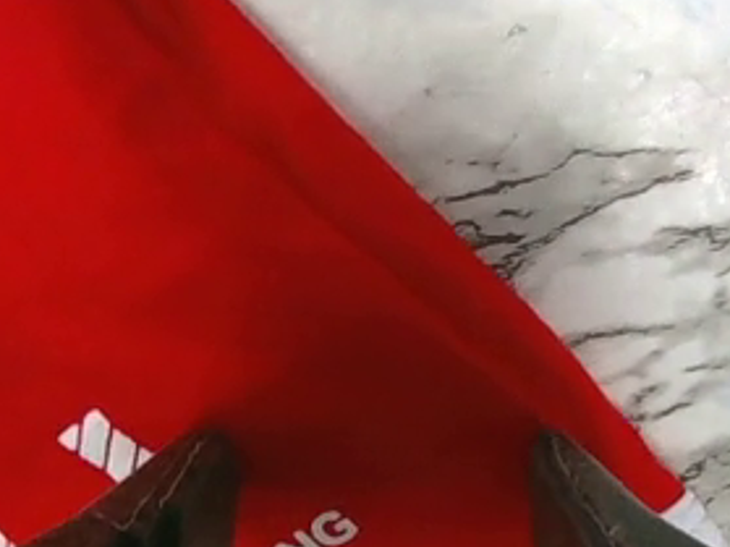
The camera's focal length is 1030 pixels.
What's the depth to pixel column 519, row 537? About 15.4cm from the camera.
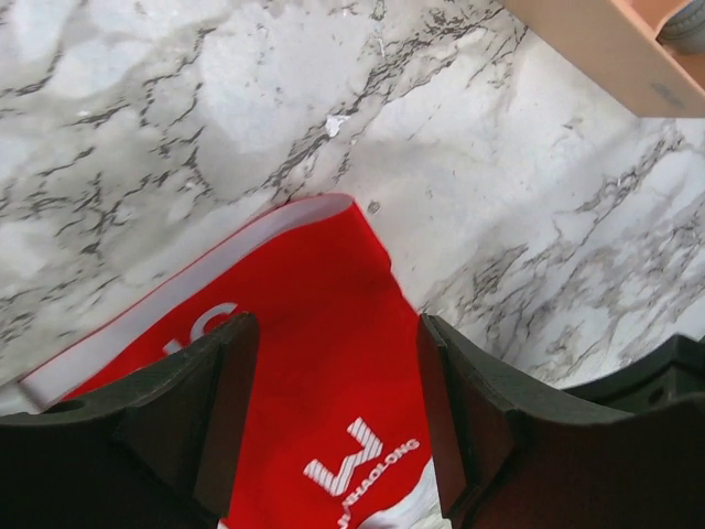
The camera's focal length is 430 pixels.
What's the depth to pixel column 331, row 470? About 21.1cm from the camera.
